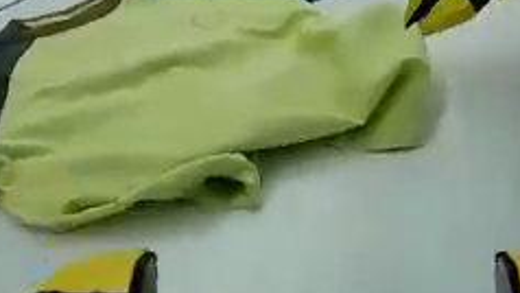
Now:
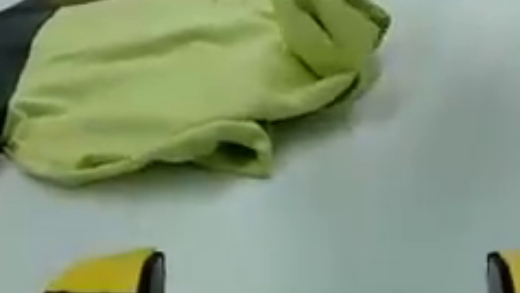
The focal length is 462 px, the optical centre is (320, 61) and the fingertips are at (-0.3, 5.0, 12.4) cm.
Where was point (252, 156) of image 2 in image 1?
[239, 188]
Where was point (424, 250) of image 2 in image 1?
[422, 268]
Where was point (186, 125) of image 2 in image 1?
[174, 162]
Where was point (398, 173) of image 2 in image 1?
[391, 192]
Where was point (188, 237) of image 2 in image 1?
[183, 276]
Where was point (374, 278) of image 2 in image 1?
out of view
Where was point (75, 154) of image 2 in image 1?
[61, 198]
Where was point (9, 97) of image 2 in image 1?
out of view
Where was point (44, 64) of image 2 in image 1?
[24, 102]
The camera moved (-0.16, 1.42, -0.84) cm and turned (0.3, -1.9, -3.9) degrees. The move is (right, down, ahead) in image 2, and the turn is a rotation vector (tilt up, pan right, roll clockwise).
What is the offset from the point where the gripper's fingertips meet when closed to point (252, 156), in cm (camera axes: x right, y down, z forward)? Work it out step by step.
Match in image 1: (239, 188)
Lens distortion: too large to triangulate
Estimated depth ≈ 25.5 cm
Right of the camera ≈ -3.9 cm
Down from the camera ≈ 5.3 cm
From the fingertips = (right, down, depth) − fingertips = (-3.9, 5.3, 25.5) − (-0.3, 5.0, 12.4) = (-3.6, 0.3, 13.1) cm
Between the fingers? no
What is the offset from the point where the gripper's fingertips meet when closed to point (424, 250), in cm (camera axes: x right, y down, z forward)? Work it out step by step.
Match in image 1: (422, 268)
Lens distortion: too large to triangulate
Estimated depth ≈ 21.5 cm
Right of the camera ≈ 5.3 cm
Down from the camera ≈ 9.5 cm
From the fingertips = (right, down, depth) − fingertips = (5.3, 9.5, 21.5) − (-0.3, 5.0, 12.4) = (5.6, 4.5, 9.1) cm
Between the fingers? no
